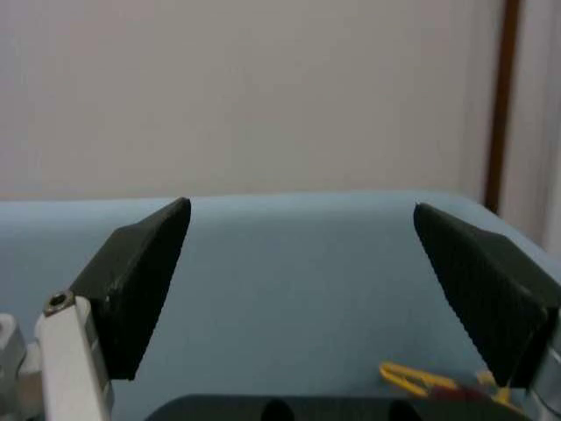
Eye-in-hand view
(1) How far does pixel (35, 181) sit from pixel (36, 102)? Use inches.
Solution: My estimate is 5 inches.
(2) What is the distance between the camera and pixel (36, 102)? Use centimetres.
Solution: The depth is 62 centimetres.
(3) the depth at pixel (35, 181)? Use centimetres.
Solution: Depth: 59 centimetres.
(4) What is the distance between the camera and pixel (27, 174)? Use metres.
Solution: Roughly 0.59 metres from the viewpoint.
